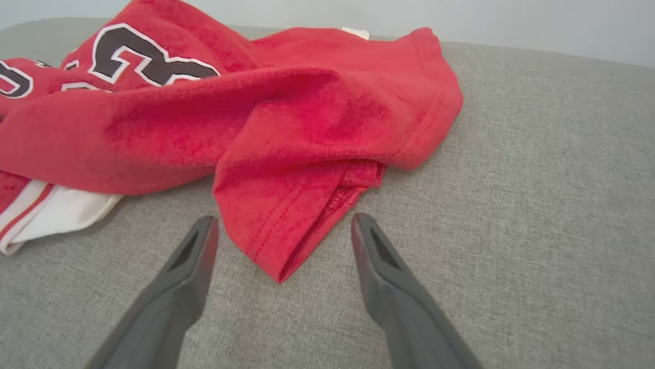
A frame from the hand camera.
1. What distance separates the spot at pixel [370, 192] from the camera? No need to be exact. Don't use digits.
Seventeen centimetres
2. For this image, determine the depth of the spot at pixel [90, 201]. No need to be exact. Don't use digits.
Sixteen centimetres
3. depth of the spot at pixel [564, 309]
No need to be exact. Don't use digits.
Thirteen centimetres
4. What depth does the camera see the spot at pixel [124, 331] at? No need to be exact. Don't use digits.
Six centimetres
